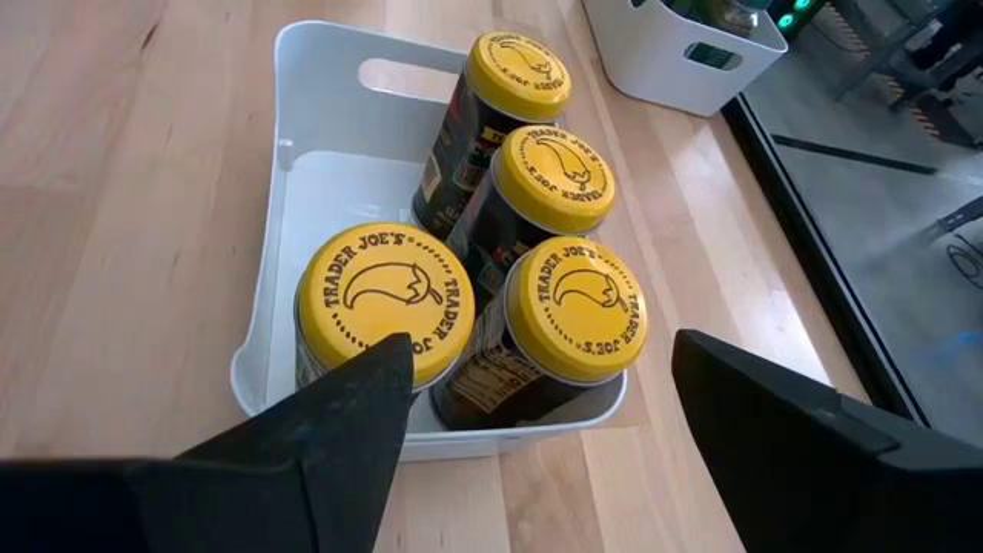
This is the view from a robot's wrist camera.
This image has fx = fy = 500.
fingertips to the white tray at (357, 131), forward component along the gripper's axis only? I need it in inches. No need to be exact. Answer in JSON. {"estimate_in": 8}
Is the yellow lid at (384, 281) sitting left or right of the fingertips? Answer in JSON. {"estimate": "left"}
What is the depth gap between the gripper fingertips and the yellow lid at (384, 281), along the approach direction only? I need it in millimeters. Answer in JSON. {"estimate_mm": 34}
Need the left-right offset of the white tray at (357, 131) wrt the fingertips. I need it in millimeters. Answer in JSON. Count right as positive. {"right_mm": -89}
